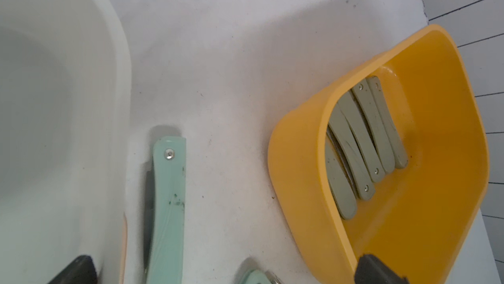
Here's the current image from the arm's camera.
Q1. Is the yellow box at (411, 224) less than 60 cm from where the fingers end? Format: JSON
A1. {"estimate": true}

